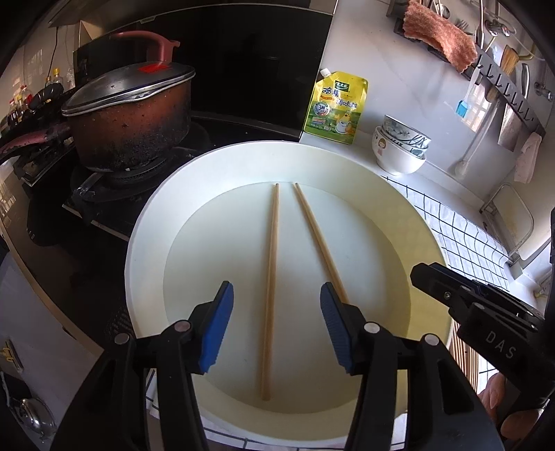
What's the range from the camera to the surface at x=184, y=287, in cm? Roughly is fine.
17cm
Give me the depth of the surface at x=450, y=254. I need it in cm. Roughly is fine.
30cm
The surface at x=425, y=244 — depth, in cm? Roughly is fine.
20cm
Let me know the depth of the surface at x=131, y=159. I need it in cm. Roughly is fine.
19cm
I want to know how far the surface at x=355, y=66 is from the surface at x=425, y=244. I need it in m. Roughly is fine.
0.43m
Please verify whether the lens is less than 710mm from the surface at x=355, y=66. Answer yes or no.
yes
